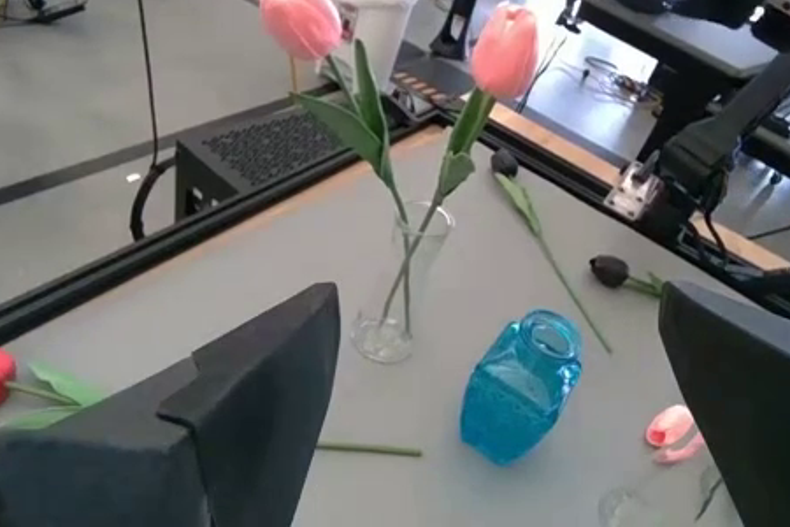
- Reading this image like a line of Arabic text, which would you reach first, the blue vase @ column 529, row 369 or the green leaf @ column 64, row 383?
A: the green leaf
B: the blue vase
- B: the blue vase
- If a wipe transition reveals the image starting from the right edge, is the gripper revealed before or after the green leaf @ column 64, row 383?
A: before
B: after
- A: before
- If you rotated the image a half turn, which side of the blue vase @ column 529, row 369 would the pink tulip @ column 297, row 9 be on, left or right?
A: right
B: left
- A: right
